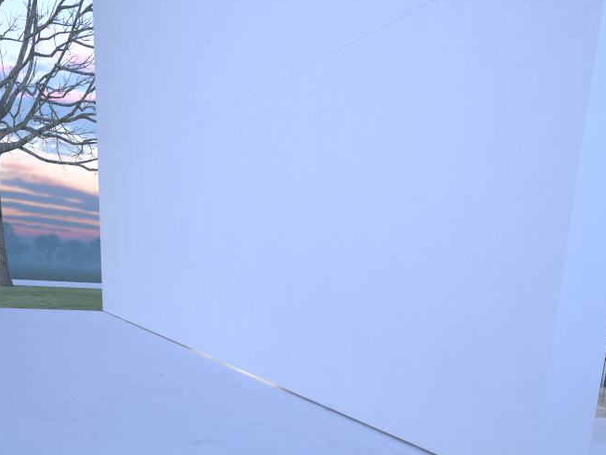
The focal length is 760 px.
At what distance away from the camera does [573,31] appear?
2.17m

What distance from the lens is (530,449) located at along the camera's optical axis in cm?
206

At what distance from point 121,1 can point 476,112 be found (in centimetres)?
580

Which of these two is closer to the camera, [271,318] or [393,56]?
[393,56]

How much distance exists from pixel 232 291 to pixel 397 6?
202cm

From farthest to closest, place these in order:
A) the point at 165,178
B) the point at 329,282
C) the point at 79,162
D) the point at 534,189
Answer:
the point at 79,162 > the point at 165,178 > the point at 329,282 > the point at 534,189

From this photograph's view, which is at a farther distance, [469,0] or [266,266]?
[266,266]

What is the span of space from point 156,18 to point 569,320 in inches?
197

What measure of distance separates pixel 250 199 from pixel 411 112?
1655 millimetres

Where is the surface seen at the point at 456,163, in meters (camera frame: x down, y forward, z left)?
(-0.18, 2.58, -0.47)

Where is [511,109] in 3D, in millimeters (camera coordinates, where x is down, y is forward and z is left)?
(-298, 2358, -572)

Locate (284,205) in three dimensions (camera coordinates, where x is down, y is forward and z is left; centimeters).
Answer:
(-9, 392, 9)

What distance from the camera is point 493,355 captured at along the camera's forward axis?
2.27 m

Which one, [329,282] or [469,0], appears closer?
[469,0]

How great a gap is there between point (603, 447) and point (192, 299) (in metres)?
3.62

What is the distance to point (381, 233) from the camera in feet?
9.80

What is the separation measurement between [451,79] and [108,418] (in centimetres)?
163

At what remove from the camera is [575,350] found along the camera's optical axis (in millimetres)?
2080

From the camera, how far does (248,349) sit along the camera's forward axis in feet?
14.2

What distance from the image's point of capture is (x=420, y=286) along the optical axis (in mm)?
2694

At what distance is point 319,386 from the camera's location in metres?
3.40

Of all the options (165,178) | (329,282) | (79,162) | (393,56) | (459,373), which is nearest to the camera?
(459,373)

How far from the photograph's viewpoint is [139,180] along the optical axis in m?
7.06
